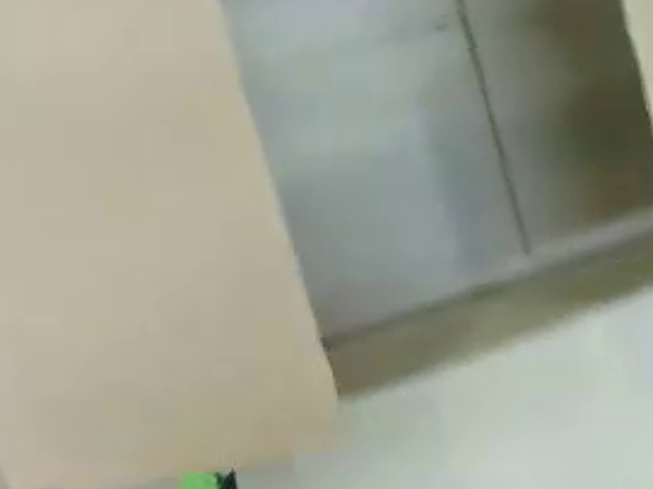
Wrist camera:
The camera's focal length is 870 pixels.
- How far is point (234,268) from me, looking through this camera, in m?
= 0.244
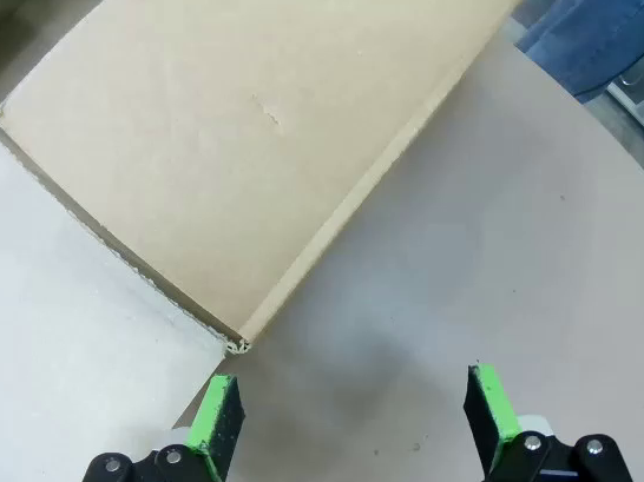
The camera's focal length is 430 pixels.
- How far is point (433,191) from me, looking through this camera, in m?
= 0.274
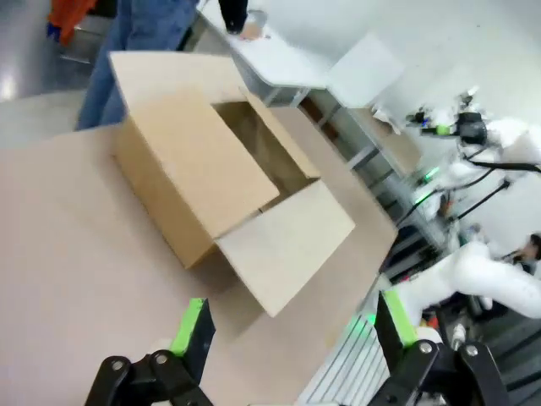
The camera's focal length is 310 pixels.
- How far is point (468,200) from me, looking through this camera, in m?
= 2.453
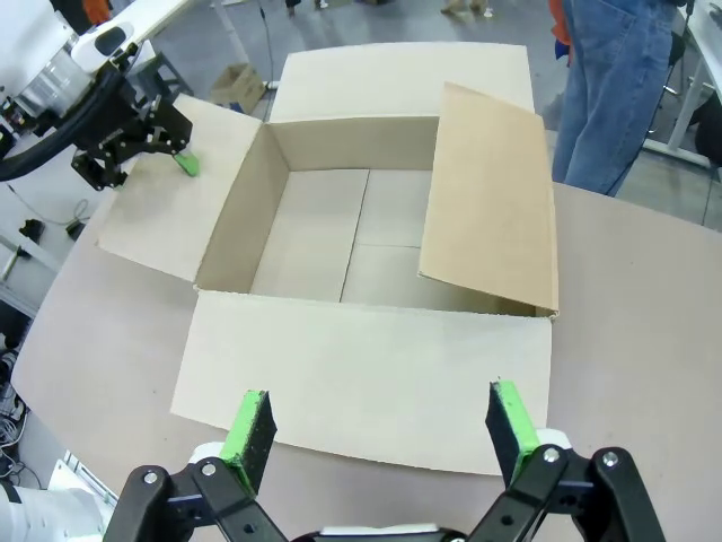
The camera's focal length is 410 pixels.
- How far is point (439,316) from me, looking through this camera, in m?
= 0.334
